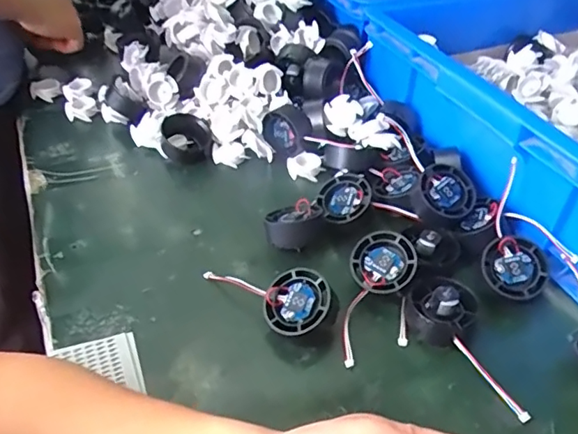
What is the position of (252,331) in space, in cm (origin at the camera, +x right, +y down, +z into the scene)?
(-2.9, 9.1, 42.7)

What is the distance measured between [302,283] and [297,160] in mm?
196

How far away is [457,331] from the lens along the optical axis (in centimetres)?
41.5

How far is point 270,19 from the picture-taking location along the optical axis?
25.84 inches

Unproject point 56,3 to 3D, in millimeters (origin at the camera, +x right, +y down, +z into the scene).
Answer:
(-265, -243, 615)

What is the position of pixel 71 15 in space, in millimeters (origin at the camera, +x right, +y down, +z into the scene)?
(-257, -238, 638)

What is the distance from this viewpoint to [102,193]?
0.543m

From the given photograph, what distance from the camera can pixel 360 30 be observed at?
2.125 ft

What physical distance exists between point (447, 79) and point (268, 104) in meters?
0.201

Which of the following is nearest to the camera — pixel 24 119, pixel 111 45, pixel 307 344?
pixel 307 344

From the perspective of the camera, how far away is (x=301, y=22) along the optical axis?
620 mm

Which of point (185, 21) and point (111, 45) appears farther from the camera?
point (111, 45)

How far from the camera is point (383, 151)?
557 mm

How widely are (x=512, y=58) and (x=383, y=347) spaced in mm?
468

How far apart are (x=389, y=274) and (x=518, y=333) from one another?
11.2 cm

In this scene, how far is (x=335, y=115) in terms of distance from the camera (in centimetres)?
57.4

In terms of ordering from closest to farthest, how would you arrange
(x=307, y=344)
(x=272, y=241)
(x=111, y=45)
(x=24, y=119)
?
(x=307, y=344) → (x=272, y=241) → (x=24, y=119) → (x=111, y=45)

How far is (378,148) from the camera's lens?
21.89 inches

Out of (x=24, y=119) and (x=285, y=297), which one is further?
(x=24, y=119)

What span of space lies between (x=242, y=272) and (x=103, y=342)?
0.420 feet

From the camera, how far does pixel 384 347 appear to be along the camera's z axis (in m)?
0.418

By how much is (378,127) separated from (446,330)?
0.765 ft

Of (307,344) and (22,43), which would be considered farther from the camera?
(22,43)
